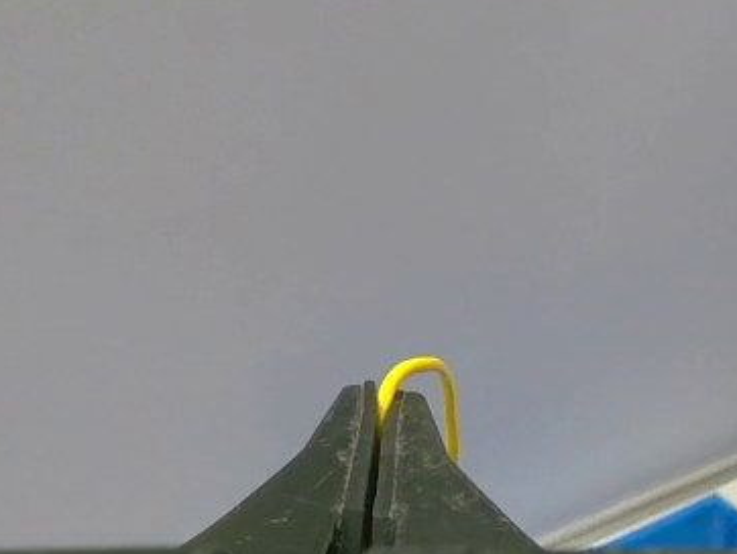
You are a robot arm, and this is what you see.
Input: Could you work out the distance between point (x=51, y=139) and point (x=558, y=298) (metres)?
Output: 0.508
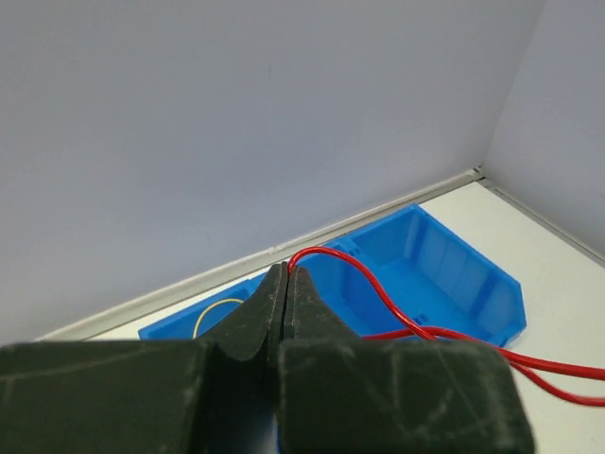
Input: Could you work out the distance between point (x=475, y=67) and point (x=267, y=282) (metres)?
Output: 0.715
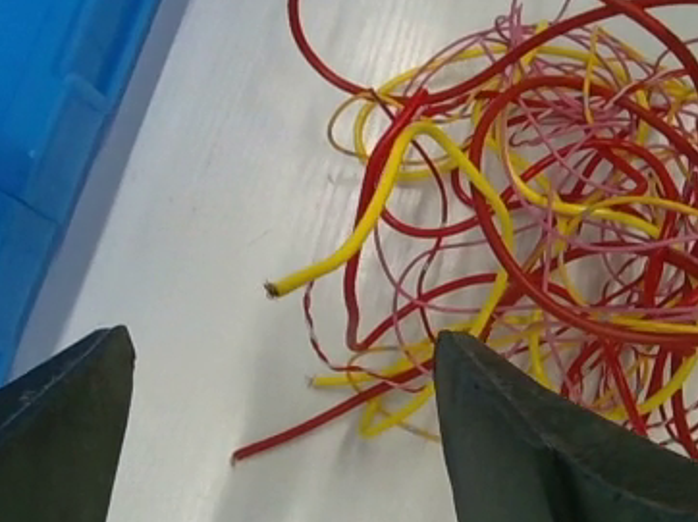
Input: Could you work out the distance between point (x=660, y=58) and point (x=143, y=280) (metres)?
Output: 0.193
